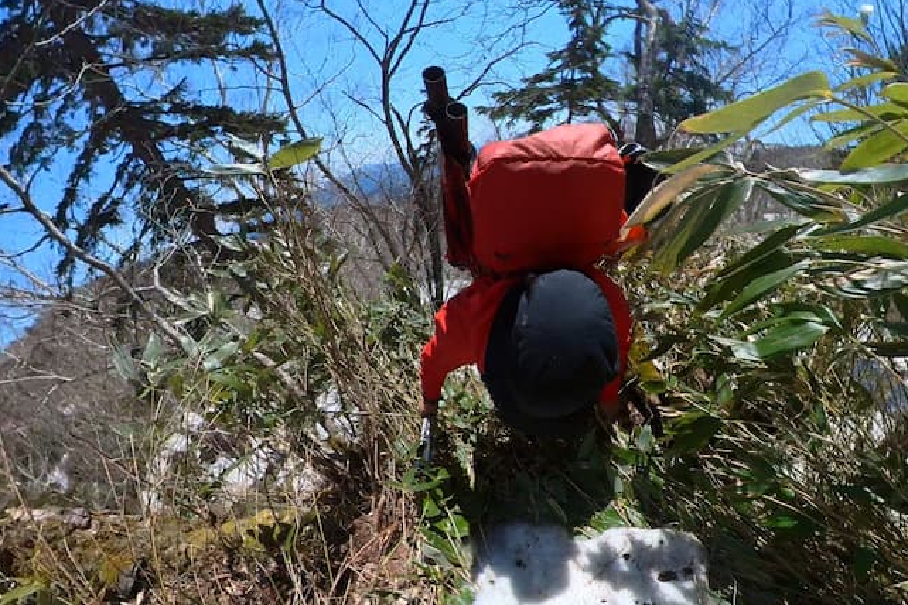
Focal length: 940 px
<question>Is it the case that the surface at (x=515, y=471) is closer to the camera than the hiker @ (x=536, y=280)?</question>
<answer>No.</answer>
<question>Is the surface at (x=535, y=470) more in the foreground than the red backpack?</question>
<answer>No.</answer>
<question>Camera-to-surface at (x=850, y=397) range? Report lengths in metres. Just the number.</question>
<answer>1.67</answer>
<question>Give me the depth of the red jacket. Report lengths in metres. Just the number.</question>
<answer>1.80</answer>
